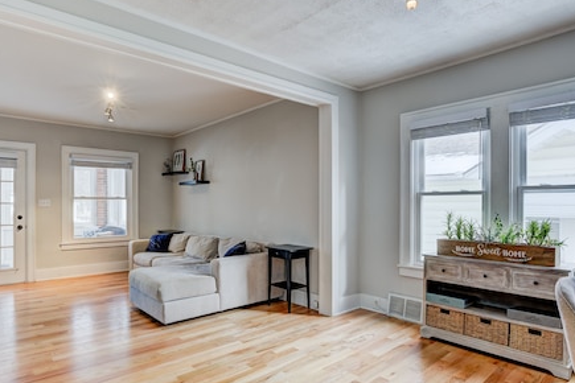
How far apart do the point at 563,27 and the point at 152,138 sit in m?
6.12

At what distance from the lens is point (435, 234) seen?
12.6 ft

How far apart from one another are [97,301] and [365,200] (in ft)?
11.4

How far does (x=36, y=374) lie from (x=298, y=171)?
127 inches

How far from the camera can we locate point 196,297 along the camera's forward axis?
3931 millimetres

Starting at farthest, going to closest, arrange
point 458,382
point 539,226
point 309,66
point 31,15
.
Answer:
point 309,66, point 539,226, point 458,382, point 31,15

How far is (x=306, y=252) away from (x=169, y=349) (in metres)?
1.84

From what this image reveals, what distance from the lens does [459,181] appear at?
368 cm

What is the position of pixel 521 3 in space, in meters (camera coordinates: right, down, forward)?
(1.53, -1.23, 2.63)

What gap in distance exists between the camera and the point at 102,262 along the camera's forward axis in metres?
6.42

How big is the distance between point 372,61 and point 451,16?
90 cm

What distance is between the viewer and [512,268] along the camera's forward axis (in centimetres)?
296

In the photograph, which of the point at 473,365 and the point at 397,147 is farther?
the point at 397,147

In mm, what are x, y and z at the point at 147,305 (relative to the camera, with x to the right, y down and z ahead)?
(-1488, 1211, 3939)

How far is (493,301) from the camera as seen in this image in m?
3.31

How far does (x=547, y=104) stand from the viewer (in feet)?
10.2

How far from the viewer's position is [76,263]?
20.1ft

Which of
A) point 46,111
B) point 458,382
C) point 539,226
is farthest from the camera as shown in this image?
point 46,111

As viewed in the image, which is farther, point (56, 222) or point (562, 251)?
point (56, 222)

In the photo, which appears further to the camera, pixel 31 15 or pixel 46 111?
pixel 46 111

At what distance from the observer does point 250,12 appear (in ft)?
8.73

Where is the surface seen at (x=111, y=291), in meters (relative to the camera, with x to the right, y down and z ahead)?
(-2.43, 1.38, 5.11)

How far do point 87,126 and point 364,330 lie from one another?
213 inches
